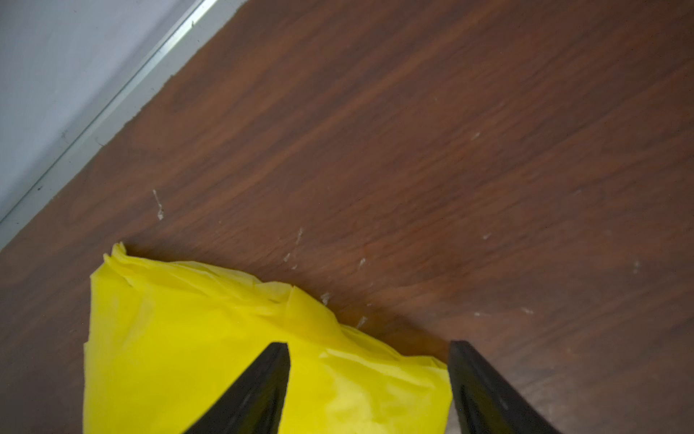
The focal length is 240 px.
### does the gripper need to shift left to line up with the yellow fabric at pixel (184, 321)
yes

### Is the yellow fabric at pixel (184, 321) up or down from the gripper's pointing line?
down

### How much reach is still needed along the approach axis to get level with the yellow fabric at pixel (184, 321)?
approximately 4.2 cm

